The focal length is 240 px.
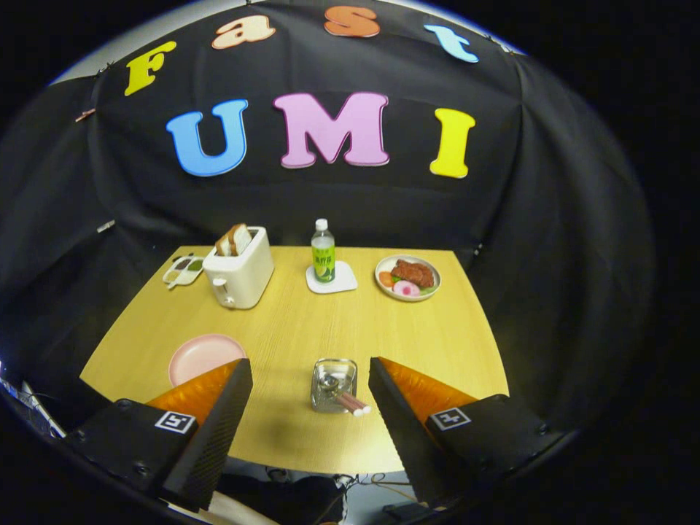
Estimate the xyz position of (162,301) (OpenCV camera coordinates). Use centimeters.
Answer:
(-61.0, 14.4, 60.2)

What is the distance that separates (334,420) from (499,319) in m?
0.941

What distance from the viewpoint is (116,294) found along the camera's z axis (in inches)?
29.45

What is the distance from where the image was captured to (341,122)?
0.660m

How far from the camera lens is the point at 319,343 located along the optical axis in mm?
521

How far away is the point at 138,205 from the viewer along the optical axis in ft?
2.496

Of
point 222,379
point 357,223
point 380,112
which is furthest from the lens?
point 357,223

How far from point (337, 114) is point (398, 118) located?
8.02 inches

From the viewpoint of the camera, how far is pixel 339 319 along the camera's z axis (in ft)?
1.931

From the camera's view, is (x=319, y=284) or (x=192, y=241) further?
(x=192, y=241)

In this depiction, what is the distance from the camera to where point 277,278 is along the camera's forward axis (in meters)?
0.723

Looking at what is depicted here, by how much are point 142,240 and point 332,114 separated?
1090mm

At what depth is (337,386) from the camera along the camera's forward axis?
0.390 m

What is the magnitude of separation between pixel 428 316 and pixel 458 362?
0.165m

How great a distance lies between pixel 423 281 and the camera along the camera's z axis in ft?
2.193

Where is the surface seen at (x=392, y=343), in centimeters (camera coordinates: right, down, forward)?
(10.5, 21.3, 52.4)

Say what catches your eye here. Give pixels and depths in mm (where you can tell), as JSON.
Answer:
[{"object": "toaster", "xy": [238, 273], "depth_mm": 532}, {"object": "wire cutlery holder", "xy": [334, 383]}, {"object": "wooden table", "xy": [292, 328], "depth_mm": 556}, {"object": "bottle", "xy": [321, 251], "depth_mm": 623}, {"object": "pink plate", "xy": [202, 356], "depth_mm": 444}]

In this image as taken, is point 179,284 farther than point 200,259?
No
